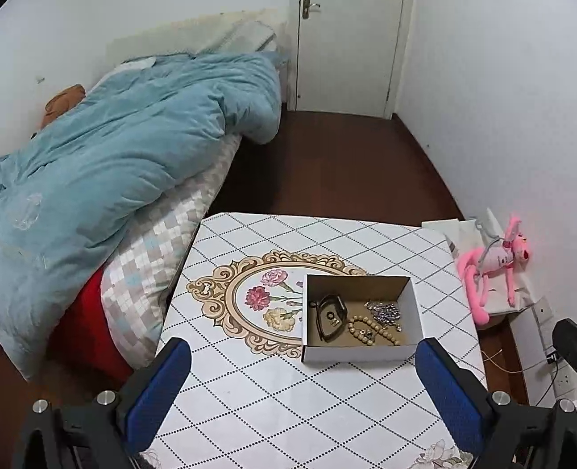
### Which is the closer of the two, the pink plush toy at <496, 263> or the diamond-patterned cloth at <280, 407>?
diamond-patterned cloth

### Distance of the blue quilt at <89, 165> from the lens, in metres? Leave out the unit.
0.443

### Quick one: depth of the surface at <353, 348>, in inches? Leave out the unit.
13.4

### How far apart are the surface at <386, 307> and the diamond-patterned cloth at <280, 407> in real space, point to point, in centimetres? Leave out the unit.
24.8

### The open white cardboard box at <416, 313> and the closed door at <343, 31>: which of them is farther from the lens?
closed door

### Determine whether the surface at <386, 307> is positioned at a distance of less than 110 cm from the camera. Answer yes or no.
Yes

